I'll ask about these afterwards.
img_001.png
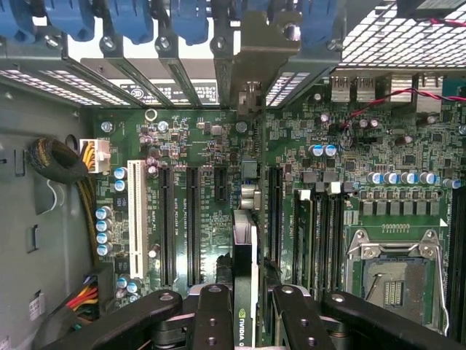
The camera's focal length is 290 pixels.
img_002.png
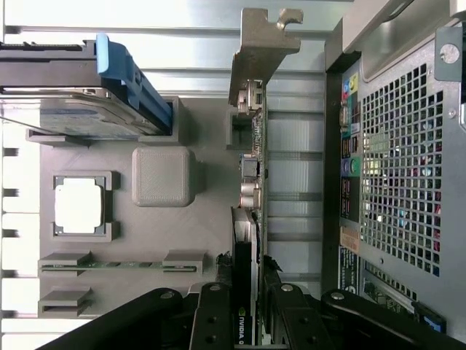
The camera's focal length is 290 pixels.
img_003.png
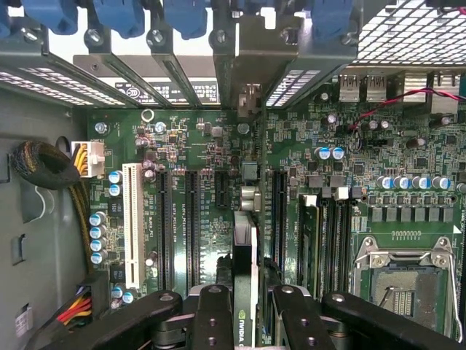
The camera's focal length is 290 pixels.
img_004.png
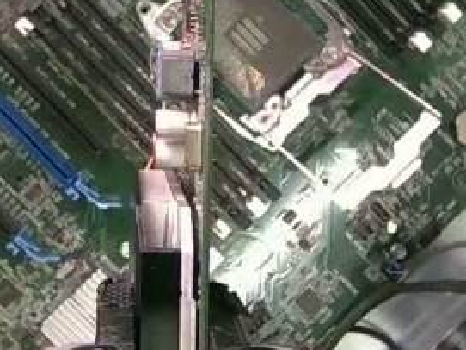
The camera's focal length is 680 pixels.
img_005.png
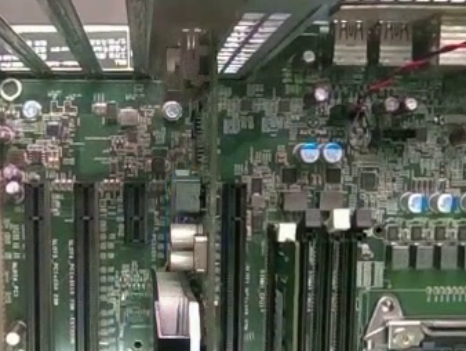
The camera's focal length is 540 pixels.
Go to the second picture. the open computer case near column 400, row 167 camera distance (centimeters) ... 17.5
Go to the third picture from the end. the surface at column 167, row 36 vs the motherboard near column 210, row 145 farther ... motherboard near column 210, row 145
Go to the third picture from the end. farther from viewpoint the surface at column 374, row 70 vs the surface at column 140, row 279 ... surface at column 140, row 279
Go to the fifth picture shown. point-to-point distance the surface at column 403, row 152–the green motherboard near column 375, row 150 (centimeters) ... 1.2
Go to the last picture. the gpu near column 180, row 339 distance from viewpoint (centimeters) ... 12.6
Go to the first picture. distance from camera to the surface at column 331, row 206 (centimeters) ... 21.6
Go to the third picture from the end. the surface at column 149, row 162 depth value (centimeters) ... 19.6
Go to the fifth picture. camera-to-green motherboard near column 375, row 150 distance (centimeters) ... 24.1
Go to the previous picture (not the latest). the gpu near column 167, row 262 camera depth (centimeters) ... 13.4
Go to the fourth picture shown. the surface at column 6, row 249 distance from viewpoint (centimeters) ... 34.2
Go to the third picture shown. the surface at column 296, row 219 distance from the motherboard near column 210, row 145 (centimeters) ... 8.1
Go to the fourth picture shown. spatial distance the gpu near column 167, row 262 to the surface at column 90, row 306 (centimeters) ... 22.8
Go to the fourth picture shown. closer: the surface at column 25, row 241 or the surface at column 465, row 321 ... surface at column 25, row 241
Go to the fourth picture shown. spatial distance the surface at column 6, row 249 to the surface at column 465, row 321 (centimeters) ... 25.0
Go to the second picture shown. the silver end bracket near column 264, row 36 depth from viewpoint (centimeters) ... 10.5
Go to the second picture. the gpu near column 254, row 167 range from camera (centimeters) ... 14.3
